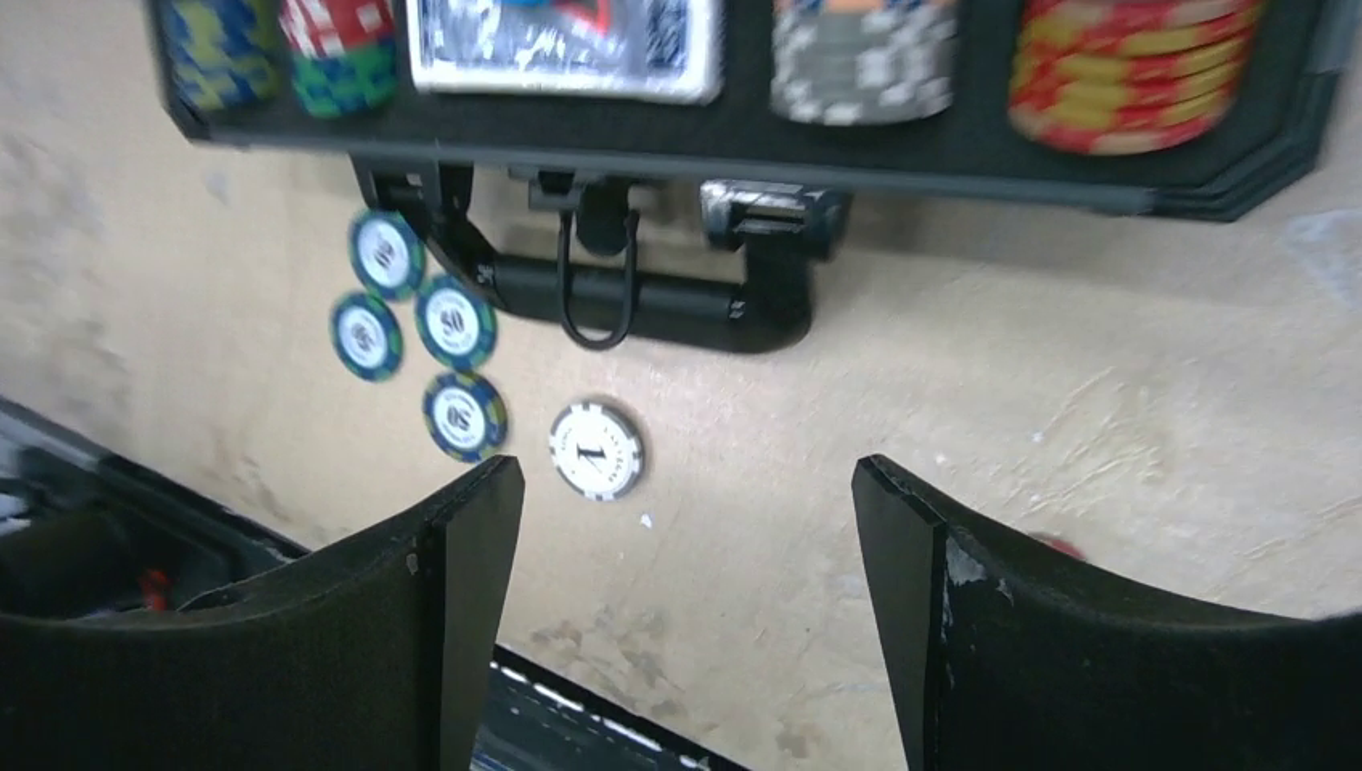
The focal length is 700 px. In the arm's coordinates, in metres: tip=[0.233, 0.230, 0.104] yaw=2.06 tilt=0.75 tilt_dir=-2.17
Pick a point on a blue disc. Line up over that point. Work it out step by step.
Blue disc: pixel (367, 333)
Spot straight below the gripper: (802, 377)
Error right in the picture ≈ -0.194 m
Error up in the picture ≈ 0.005 m
Picture right, in the arm's axes = (cos(yaw), sin(yaw)) = (cos(2.06), sin(2.06)) = (-0.470, 0.883)
Picture up, in the arm's axes = (-sin(yaw), cos(yaw)) = (-0.883, -0.470)
Move = error right · picture right + error up · picture up = -0.194 · (-0.470, 0.883) + 0.005 · (-0.883, -0.470) = (0.087, -0.174) m
New position = tip + move = (0.233, 0.230) + (0.087, -0.174) = (0.320, 0.056) m
Distance to move = √(0.087² + (-0.174)²) = 0.195 m
Already lined up (within 0.02 m)? 0.195 ≥ 0.02, so no
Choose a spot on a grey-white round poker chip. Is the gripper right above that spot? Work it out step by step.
Grey-white round poker chip: pixel (593, 434)
Spot straight below the gripper: (802, 377)
Error right in the picture ≈ -0.079 m
Error up in the picture ≈ -0.028 m
Picture right, in the arm's axes = (cos(yaw), sin(yaw)) = (cos(2.06), sin(2.06)) = (-0.470, 0.883)
Picture up, in the arm's axes = (-sin(yaw), cos(yaw)) = (-0.883, -0.470)
Move = error right · picture right + error up · picture up = -0.079 · (-0.470, 0.883) + (-0.028) · (-0.883, -0.470) = (0.062, -0.057) m
New position = tip + move = (0.233, 0.230) + (0.062, -0.057) = (0.295, 0.173) m
Distance to move = √(0.062² + (-0.057)²) = 0.084 m
Lined up (within 0.02 m)? 0.084 ≥ 0.02, so no
